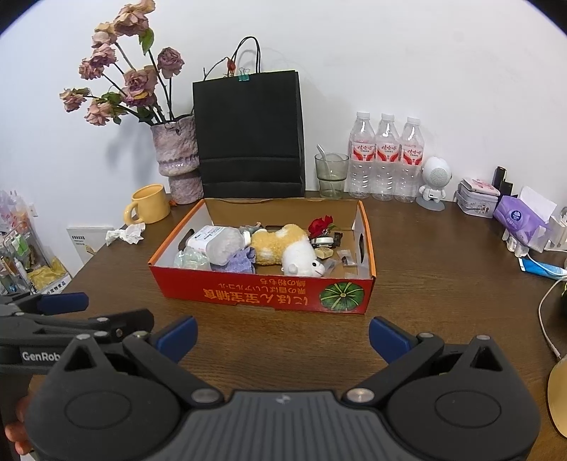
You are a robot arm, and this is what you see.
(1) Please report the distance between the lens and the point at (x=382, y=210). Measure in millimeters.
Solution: 617 mm
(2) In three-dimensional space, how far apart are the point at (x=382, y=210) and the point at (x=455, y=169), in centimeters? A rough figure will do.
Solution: 28 cm
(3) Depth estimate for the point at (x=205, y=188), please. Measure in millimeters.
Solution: 655 mm
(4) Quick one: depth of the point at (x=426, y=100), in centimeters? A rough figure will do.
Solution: 52 cm
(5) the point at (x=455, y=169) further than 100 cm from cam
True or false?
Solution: false
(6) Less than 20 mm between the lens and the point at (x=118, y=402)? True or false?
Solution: false
